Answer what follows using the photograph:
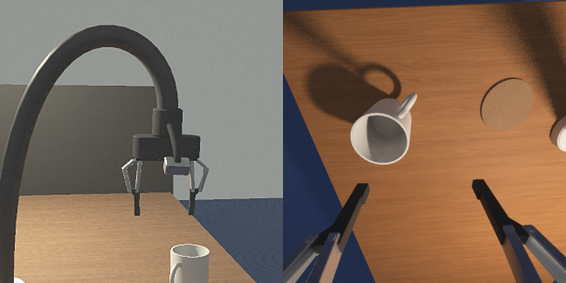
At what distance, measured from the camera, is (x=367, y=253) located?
20.00 inches

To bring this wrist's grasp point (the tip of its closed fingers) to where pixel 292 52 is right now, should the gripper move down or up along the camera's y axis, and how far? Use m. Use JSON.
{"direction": "up", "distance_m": 0.186}

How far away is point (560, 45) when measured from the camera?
24.8 centimetres

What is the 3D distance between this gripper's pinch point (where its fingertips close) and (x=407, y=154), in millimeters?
187

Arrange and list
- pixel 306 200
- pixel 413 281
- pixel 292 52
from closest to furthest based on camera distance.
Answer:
pixel 292 52
pixel 413 281
pixel 306 200

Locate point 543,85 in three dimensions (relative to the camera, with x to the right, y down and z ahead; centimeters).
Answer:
(22.5, -10.6, 27.7)

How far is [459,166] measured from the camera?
13.98 inches

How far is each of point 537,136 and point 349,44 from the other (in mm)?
410

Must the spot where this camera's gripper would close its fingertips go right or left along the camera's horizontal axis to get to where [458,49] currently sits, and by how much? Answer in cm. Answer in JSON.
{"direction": "right", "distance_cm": 5.9}

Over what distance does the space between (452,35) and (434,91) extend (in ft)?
0.29

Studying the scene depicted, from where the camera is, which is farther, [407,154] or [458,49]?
[407,154]

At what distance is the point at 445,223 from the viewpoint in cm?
45.3

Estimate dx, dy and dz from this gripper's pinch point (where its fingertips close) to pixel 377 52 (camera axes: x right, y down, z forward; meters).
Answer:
(-0.073, -0.190, 0.091)

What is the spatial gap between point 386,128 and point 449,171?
18.1 cm

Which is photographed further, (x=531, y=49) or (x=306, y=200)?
(x=306, y=200)

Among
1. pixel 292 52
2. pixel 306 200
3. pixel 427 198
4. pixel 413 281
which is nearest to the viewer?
pixel 292 52

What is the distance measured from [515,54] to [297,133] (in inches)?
63.38

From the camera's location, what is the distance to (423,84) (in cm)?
26.6

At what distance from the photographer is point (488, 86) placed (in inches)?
10.76

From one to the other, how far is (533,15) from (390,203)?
48.2 centimetres

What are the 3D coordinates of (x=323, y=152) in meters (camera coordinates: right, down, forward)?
(-0.221, 0.025, 0.320)

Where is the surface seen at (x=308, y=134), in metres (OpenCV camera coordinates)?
(-1.006, -0.064, 1.271)

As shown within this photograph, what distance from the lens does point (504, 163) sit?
35.8cm

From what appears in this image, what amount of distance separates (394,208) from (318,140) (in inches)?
10.05

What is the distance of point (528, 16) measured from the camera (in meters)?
0.23

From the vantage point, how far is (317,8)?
2.958 feet
